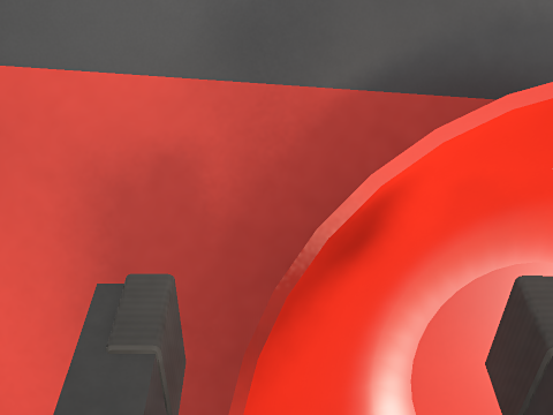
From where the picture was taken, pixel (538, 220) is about 6 inches away.
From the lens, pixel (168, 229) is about 7 inches away.
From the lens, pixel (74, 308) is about 7 inches away.
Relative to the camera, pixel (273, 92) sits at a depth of 6 inches.
